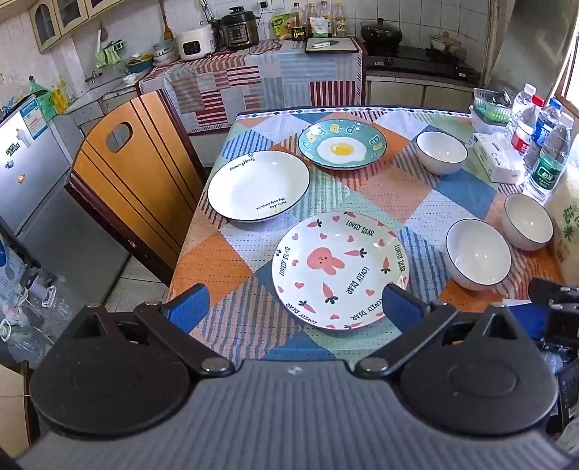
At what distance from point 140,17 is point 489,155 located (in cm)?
220.4

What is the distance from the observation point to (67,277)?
0.961m

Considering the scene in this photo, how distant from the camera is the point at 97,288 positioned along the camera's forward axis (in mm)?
1164

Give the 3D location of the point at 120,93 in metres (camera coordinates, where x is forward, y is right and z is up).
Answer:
(1.374, -1.144, 0.859)

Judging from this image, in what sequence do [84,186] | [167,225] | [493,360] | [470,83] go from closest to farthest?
[493,360] < [84,186] < [167,225] < [470,83]

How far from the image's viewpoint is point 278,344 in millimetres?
344

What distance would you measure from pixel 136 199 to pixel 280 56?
1.097m

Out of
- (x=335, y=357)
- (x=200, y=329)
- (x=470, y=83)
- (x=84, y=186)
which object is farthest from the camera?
(x=470, y=83)

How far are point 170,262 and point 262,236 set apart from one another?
0.367m

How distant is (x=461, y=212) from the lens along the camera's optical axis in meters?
0.451

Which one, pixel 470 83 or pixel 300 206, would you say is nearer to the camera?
pixel 300 206

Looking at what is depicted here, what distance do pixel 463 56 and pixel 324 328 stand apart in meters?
1.906

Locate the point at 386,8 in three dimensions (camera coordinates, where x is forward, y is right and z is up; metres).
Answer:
(1.253, 0.610, 1.390)

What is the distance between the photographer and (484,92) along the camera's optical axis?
570 millimetres

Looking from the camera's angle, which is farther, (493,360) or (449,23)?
(449,23)

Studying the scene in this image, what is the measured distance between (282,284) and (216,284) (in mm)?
114

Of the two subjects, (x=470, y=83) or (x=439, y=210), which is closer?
(x=439, y=210)

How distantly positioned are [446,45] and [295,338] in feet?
5.714

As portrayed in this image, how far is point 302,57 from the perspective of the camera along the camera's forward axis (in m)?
1.233

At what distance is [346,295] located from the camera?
37.3 cm

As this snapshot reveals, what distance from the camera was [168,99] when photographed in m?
0.658

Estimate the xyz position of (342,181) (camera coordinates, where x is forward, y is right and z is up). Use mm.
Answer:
(539, 101, 85)

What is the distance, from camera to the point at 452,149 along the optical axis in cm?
51.0
